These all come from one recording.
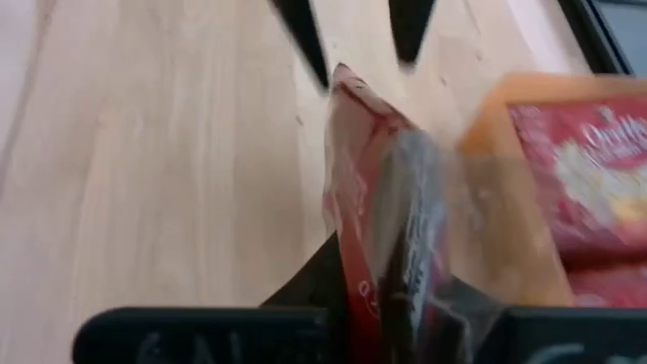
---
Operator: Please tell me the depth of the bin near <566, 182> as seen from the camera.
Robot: 0.207 m
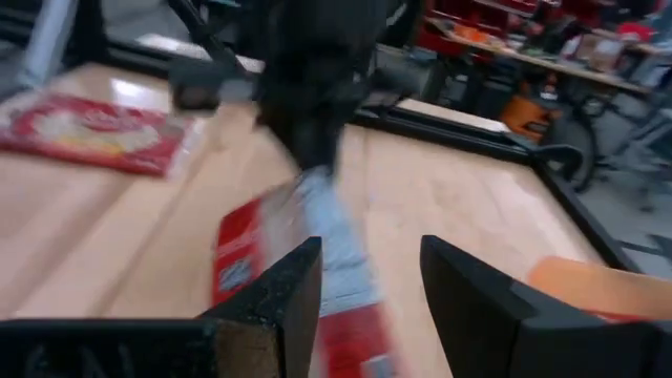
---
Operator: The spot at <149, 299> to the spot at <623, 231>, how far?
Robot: 2.794 m
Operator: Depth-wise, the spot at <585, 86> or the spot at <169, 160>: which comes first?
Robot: The spot at <169, 160>
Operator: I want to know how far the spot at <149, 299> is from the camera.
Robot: 0.239 m
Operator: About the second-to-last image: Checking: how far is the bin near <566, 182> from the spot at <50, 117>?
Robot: 0.347 m
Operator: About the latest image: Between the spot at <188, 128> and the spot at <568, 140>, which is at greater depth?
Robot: The spot at <568, 140>
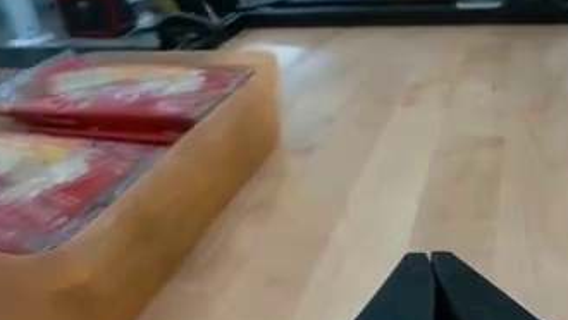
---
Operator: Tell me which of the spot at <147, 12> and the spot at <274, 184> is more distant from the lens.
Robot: The spot at <147, 12>
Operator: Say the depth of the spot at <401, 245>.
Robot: 0.311 m
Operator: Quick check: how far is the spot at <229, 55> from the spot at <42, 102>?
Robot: 0.134 m
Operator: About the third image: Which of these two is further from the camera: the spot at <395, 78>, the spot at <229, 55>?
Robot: The spot at <395, 78>
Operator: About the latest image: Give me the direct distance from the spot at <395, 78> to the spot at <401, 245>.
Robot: 0.259 m
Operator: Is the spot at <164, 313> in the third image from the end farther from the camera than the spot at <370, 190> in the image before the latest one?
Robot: No
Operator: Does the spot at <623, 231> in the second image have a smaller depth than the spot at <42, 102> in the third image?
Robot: No
